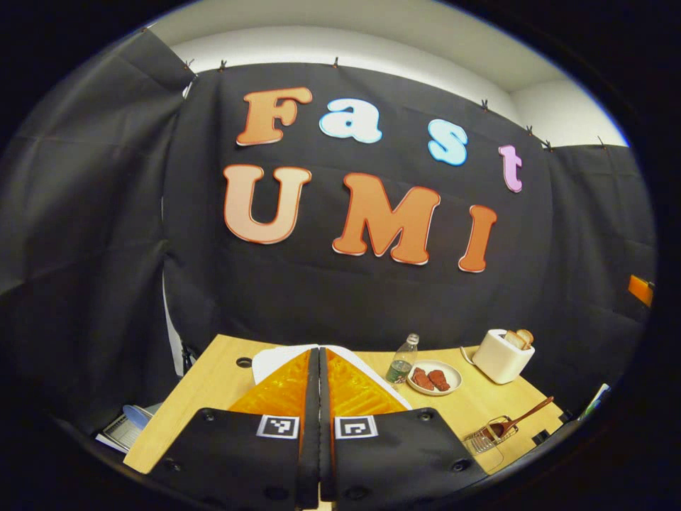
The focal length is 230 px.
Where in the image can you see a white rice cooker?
(271,356)

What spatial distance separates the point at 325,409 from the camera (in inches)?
2.89

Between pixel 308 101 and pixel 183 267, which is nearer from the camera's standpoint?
pixel 308 101

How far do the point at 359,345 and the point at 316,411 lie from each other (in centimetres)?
76.1

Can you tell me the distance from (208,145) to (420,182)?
0.757 m

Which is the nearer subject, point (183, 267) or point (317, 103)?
point (317, 103)

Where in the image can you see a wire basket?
(487, 438)

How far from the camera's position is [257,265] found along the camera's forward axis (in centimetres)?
70.0

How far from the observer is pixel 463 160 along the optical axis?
2.285 feet

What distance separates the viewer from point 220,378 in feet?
1.542

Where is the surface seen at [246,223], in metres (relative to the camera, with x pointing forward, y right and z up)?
(0.671, -0.297, 0.116)

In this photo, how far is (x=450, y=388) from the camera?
1.585ft

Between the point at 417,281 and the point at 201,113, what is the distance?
1.065m

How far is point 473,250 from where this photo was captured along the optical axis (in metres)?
0.750

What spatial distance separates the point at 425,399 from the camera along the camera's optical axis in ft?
1.449

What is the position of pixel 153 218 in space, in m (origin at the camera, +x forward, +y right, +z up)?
(0.606, -0.670, 0.159)

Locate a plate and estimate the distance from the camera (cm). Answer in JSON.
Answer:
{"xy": [436, 376], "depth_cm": 52.8}

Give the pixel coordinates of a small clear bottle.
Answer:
(403, 360)

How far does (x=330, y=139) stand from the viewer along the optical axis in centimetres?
64.3

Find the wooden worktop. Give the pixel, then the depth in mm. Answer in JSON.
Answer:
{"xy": [196, 398], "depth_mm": 356}

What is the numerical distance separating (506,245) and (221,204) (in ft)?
3.637

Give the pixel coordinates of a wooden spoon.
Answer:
(523, 414)
